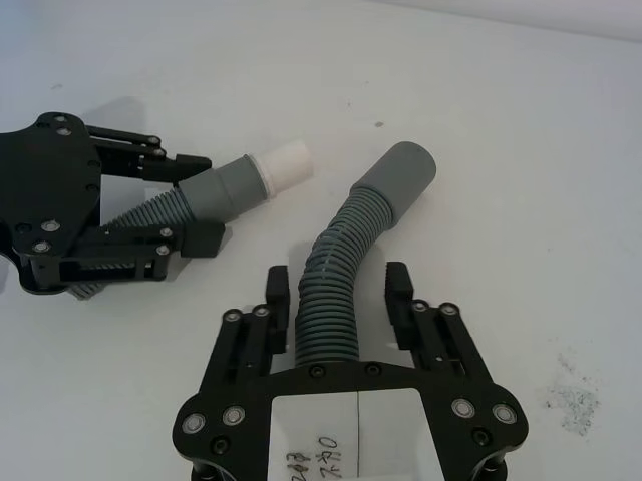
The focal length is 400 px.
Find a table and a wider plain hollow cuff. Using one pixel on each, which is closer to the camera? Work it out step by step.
Table: pixel (567, 402), depth ≈ 14.4 cm
Wider plain hollow cuff: pixel (401, 173), depth ≈ 17.1 cm
Comparison: 14.4 < 17.1
Closer to the camera: table
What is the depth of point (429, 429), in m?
0.10
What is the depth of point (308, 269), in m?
0.16
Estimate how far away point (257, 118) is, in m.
0.24
